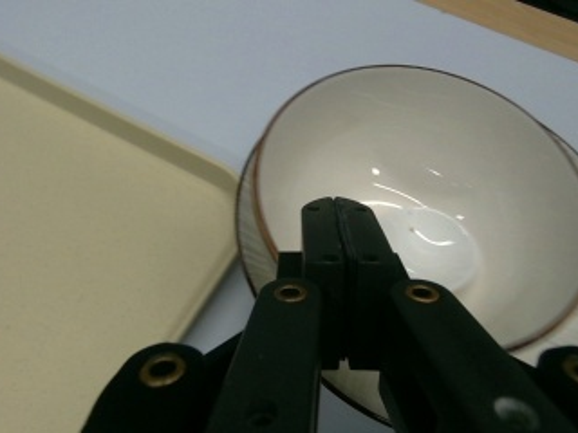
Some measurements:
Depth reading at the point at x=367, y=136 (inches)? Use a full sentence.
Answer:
The picture puts the point at x=367, y=136 at a depth of 6.5 inches.
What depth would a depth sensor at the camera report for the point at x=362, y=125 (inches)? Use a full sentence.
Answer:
The point at x=362, y=125 lies at roughly 6.4 inches from the camera.
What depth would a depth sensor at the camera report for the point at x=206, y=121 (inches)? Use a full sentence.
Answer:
The range from the camera to the point at x=206, y=121 is 9.2 inches.
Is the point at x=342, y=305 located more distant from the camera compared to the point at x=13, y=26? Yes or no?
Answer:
no
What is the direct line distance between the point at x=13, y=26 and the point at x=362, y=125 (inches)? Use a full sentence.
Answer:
Taking depth into account, the point at x=13, y=26 and the point at x=362, y=125 are 9.8 inches apart.
